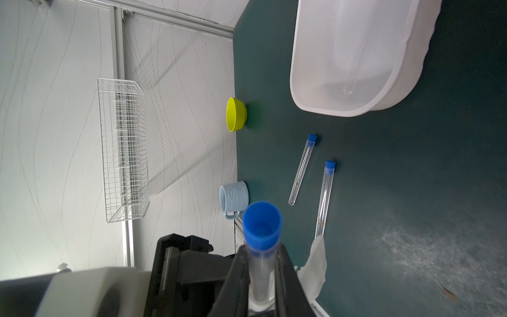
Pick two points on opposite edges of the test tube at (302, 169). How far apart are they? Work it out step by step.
Physical size: about 16.1 cm
Edge pixels: (291, 205), (313, 134)
Size in pixels = sqrt((313 - 291)^2 + (205 - 134)^2) = 74 px
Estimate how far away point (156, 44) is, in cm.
63.9
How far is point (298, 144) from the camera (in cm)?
37.6
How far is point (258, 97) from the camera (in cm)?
54.1
